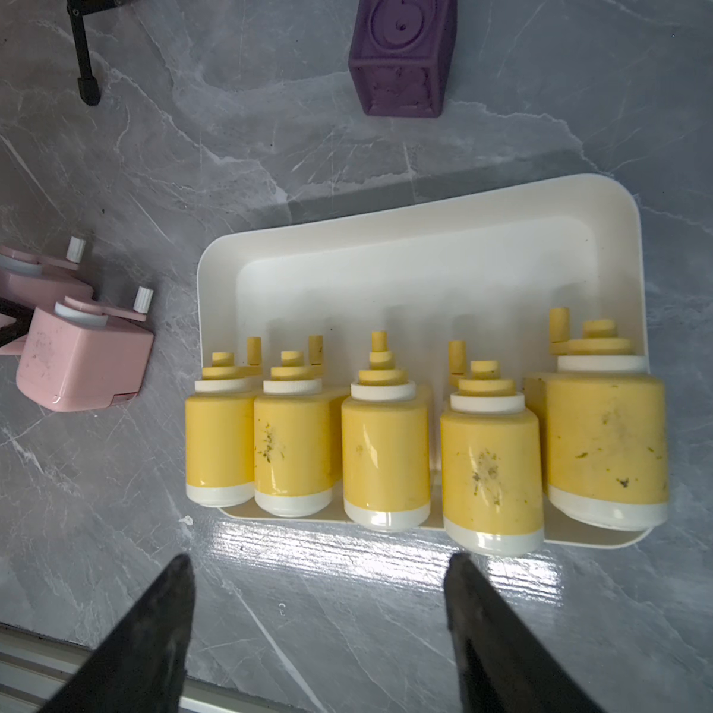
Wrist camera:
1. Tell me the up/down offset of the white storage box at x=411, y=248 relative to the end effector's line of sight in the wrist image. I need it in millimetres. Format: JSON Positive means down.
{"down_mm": -21}
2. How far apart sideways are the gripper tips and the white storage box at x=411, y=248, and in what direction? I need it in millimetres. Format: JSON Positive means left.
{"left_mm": -62}
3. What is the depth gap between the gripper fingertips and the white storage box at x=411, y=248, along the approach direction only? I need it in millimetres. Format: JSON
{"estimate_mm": 219}
